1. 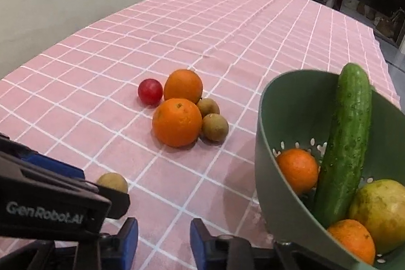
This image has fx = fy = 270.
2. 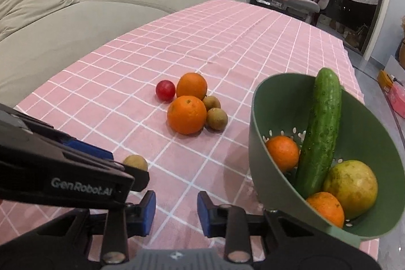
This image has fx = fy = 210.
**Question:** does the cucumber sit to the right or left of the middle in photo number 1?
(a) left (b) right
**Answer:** b

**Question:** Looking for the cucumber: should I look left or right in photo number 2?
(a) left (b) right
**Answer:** b

